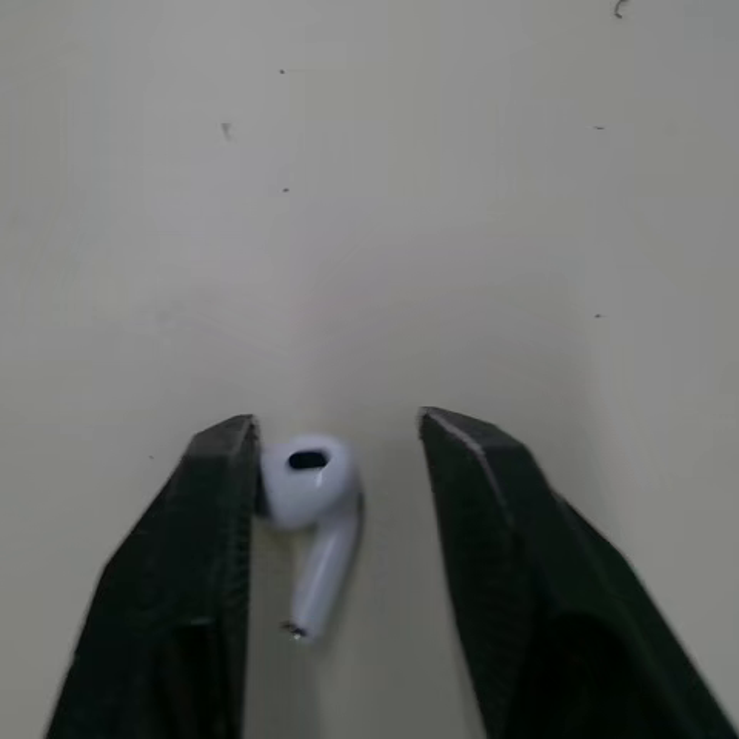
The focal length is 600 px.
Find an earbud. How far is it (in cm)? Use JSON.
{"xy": [311, 484], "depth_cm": 9.5}
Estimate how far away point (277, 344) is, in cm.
10.4
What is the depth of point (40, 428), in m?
0.103
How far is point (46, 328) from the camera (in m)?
0.105
